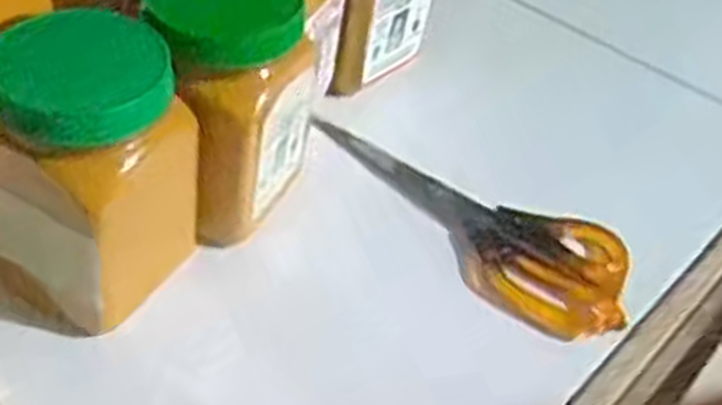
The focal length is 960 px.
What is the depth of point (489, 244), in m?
0.436
